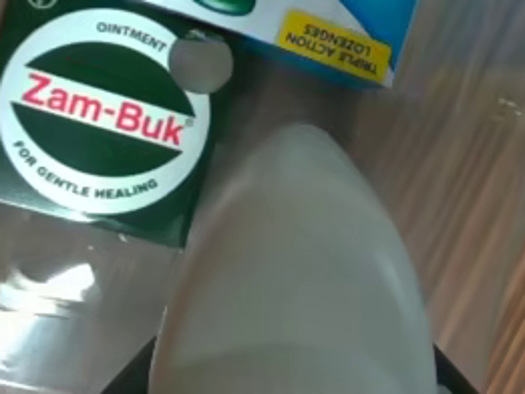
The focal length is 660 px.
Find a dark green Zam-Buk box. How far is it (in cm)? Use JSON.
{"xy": [91, 133], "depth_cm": 17.6}
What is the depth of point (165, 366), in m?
0.081
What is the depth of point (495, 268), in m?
0.239
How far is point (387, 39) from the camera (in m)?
0.191
